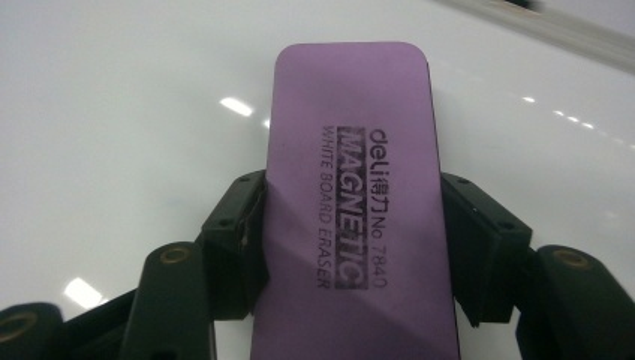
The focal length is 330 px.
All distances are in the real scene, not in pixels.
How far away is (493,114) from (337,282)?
0.10m

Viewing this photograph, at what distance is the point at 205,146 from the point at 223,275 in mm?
75

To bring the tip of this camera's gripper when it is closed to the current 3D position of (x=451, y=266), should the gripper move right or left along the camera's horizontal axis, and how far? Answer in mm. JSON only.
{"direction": "right", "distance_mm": 24}

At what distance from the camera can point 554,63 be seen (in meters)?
0.14

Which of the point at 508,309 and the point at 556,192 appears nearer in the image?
the point at 508,309

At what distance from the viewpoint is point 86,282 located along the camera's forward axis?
0.12 meters

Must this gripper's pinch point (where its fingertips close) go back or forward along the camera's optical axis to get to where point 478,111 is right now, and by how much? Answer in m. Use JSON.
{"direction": "forward", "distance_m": 0.019}

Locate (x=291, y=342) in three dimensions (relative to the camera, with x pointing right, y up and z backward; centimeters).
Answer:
(-0.6, -3.7, -7.3)

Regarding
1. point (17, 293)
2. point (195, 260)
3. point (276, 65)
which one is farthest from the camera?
point (17, 293)

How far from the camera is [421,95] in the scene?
0.288ft

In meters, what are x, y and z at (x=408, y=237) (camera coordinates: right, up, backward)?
(0.022, -0.014, -0.077)

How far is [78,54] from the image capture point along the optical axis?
0.15 metres

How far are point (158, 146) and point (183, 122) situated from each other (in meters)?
0.01

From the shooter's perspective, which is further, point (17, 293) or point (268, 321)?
point (17, 293)

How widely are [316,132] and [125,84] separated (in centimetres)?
10.5

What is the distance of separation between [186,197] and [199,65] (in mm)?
61

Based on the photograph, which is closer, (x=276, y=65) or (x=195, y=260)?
(x=195, y=260)

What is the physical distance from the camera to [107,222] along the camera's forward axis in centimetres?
12.1

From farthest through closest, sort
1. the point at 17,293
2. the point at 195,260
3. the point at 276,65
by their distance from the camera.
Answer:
1. the point at 17,293
2. the point at 276,65
3. the point at 195,260

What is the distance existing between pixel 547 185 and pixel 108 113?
17.8 centimetres

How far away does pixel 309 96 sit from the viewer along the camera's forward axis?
0.09 meters

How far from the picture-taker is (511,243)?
63 mm

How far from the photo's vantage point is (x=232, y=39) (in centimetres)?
14.8

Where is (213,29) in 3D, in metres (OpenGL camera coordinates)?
(-0.048, 0.070, -0.150)

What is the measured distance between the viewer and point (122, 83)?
14.3 cm

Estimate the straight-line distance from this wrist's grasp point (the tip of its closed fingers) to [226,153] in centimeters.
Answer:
5.0

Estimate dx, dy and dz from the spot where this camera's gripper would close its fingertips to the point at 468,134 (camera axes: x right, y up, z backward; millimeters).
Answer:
(51, 24, -16)
